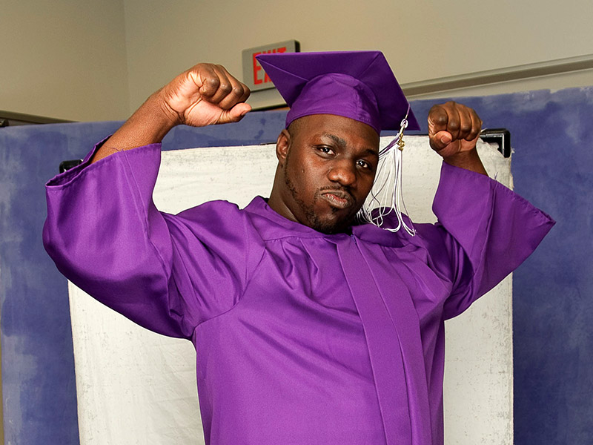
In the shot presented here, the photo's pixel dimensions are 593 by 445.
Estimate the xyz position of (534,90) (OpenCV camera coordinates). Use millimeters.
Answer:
(746, -413, 2127)

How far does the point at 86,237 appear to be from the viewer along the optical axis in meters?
0.96

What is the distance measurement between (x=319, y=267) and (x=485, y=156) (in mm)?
867

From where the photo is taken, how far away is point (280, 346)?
1074mm

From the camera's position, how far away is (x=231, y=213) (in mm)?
1158

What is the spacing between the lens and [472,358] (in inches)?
73.3

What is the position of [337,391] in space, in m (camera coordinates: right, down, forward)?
(0.06, 0.27, 1.07)

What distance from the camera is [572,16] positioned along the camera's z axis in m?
2.57

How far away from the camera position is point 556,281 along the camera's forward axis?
7.03ft

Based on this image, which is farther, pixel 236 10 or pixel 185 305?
pixel 236 10

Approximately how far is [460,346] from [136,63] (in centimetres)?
264

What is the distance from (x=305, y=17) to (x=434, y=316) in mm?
2332

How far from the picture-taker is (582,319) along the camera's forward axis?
212 cm

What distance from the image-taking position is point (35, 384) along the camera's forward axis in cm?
216

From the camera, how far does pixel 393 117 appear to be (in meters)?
1.38

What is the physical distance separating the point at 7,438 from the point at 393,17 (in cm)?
224

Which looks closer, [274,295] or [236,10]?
[274,295]

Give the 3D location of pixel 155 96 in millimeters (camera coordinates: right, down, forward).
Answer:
(-213, -189, 1021)

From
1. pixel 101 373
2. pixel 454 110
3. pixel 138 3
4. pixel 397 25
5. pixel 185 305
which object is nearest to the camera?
pixel 185 305

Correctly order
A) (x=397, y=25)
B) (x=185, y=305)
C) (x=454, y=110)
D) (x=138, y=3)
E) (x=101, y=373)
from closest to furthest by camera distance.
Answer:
(x=185, y=305), (x=454, y=110), (x=101, y=373), (x=397, y=25), (x=138, y=3)

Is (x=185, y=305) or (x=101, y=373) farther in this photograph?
(x=101, y=373)

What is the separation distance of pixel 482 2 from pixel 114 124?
1.56 metres

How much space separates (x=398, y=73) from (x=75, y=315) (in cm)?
177
